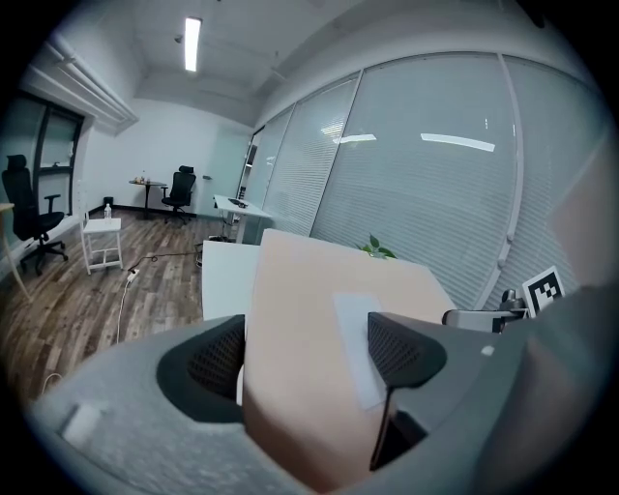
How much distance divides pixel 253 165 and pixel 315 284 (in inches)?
122.86

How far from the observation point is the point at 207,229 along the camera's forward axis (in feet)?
8.765

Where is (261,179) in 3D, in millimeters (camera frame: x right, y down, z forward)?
(-727, -1036, 2116)

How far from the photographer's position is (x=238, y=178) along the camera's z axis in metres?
3.366

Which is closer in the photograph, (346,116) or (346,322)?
(346,322)

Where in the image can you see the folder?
(320, 358)

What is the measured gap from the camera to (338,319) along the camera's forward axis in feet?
0.315

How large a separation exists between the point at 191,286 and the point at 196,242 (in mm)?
1185

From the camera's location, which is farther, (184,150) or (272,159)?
(184,150)

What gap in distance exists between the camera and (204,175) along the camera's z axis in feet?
9.373

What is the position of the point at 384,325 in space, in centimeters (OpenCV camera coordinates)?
(4.3, 4.5, 7.1)

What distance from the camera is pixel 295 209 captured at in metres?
1.339

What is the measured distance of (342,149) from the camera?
3.124 feet

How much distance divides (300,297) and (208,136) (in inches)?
166.41

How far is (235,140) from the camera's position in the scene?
293.2cm

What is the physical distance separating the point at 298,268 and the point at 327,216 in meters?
0.959

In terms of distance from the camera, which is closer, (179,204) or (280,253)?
(280,253)

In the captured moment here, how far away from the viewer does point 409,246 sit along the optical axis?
0.620 m
